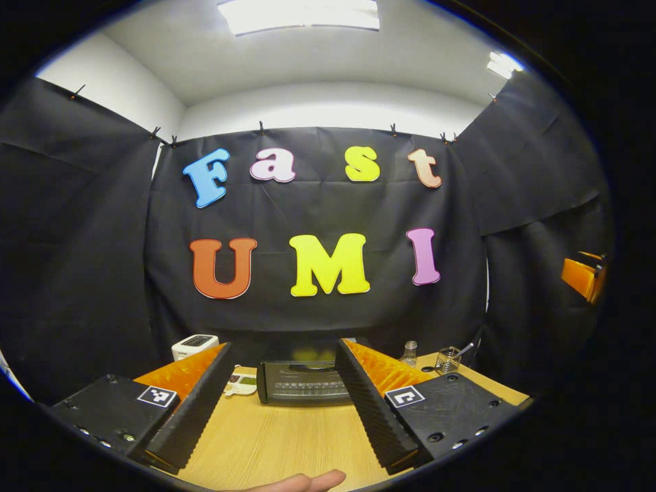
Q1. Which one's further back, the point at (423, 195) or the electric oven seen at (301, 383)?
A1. the point at (423, 195)

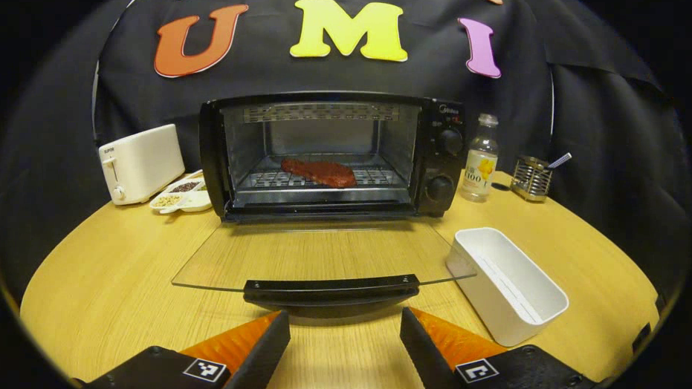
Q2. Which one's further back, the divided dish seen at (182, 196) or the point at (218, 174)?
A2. the divided dish seen at (182, 196)

